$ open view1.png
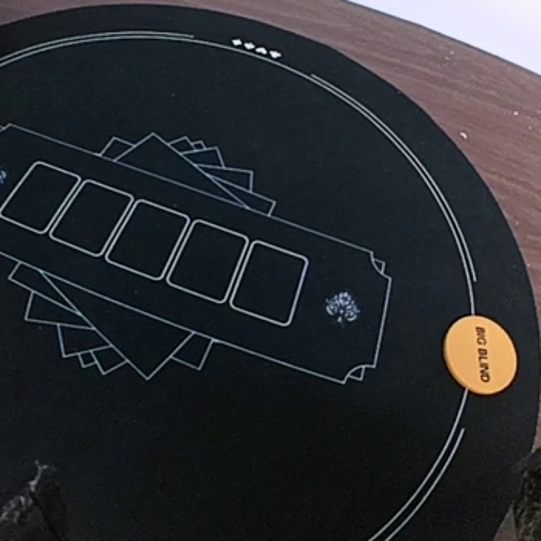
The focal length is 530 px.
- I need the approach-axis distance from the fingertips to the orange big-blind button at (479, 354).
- About 16.7cm.
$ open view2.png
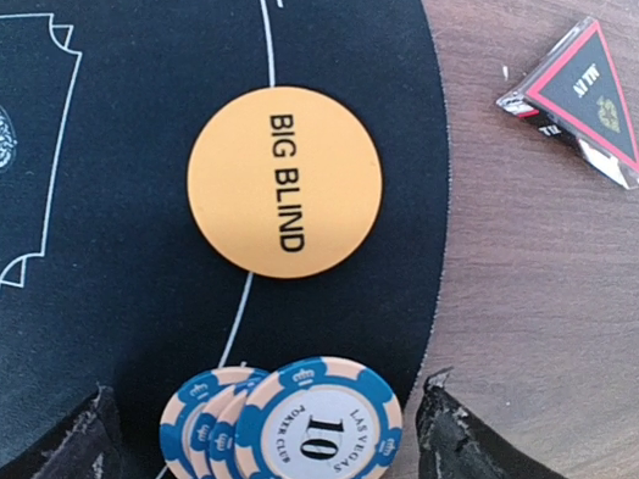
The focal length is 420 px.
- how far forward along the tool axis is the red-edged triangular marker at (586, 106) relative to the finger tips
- Close to 4.6cm.
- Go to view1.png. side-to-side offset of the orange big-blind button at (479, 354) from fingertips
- Roughly 11.2cm right for the orange big-blind button at (479, 354).
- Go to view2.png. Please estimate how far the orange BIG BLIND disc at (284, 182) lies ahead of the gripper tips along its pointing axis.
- 3.1cm forward.
